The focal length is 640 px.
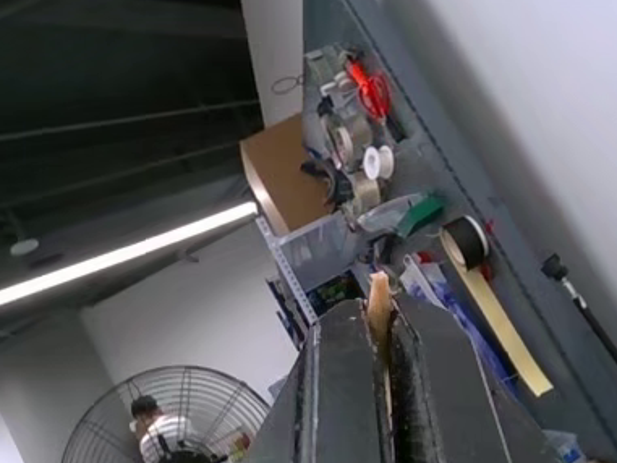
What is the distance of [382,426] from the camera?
6.6 centimetres

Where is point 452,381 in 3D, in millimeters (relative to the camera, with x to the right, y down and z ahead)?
(16, 17, 72)

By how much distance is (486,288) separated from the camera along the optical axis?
1197mm

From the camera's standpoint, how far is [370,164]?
1.332 meters

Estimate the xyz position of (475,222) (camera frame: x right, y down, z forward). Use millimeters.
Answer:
(307, -17, 1167)

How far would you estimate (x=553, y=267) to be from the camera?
3.024 feet

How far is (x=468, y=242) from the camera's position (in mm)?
1155

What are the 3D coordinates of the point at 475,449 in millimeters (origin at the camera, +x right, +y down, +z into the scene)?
(17, 22, 63)

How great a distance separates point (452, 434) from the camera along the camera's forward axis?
0.064 metres

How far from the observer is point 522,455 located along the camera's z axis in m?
0.063

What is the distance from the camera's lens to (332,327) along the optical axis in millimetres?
85

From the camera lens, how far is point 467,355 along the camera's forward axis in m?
0.077
